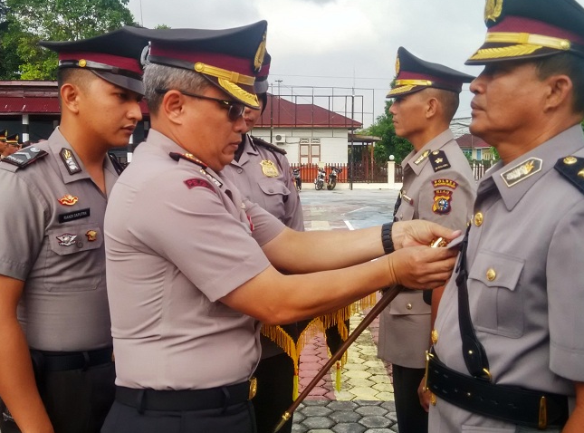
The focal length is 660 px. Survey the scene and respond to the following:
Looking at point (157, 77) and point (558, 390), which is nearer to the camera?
point (558, 390)

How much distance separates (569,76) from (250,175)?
1.78 meters

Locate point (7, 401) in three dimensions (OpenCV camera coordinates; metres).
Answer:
(-0.94, 0.61, 2.22)

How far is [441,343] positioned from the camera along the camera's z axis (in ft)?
6.00

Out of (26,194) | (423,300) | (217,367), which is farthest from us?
(423,300)

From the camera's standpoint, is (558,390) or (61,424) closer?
(558,390)

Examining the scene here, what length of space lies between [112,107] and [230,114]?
2.39ft

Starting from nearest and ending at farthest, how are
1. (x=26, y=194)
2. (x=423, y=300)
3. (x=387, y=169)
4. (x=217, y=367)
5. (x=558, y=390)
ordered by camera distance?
(x=558, y=390)
(x=217, y=367)
(x=26, y=194)
(x=423, y=300)
(x=387, y=169)

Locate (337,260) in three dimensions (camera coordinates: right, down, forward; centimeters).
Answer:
(18, 18, 268)

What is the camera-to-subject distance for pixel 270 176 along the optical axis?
331cm

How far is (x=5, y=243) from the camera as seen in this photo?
7.38ft

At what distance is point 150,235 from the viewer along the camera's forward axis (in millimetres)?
1825

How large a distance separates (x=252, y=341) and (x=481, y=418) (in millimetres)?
703

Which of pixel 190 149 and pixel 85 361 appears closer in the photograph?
pixel 190 149

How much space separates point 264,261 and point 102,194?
1.02 metres

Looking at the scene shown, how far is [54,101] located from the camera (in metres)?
21.2

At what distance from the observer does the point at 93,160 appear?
2678 millimetres

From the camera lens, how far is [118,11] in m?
41.1

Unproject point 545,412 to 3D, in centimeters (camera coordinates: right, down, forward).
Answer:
(61, 47, 159)

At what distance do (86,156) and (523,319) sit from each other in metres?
1.79

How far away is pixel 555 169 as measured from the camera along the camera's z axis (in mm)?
1656

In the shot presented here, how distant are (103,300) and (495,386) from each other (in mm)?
1465

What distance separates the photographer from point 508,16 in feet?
5.95
